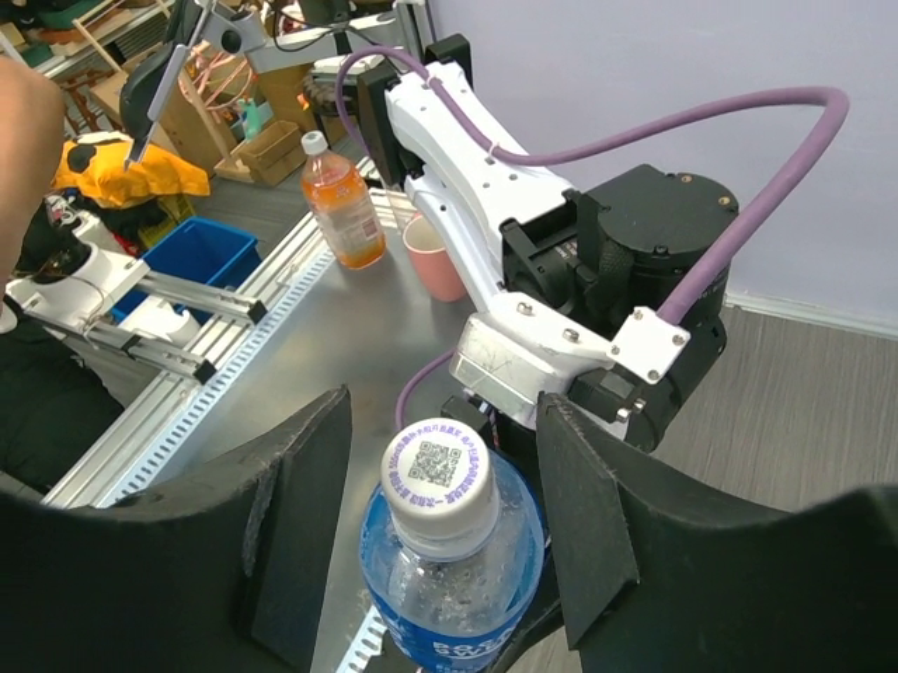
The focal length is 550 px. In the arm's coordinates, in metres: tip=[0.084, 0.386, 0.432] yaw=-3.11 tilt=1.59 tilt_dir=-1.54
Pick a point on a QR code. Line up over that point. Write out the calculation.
QR code: at (435, 460)
Going straight down, the gripper lands: below the picture
Gap right in the picture ≈ -0.001 m
Gap up in the picture ≈ -0.018 m, after correcting for the viewing angle (in raw pixels, the point is above the landing spot)
Picture right, in the arm's axes = (cos(yaw), sin(yaw)) = (cos(-3.11), sin(-3.11)) = (-1.000, -0.032)
Picture up, in the arm's axes = (-sin(yaw), cos(yaw)) = (0.032, -1.000)
Move = gap right · picture right + gap up · picture up = -0.001 · (-1.000, -0.032) + (-0.018) · (0.032, -1.000) = (0.000, 0.018) m
Goal = tip + move = (0.084, 0.386) + (0.000, 0.018) = (0.084, 0.404) m
Length of the move = √(0.000² + 0.018²) = 0.018 m
Already lined up (within 0.02 m)? 0.018 < 0.02, so yes
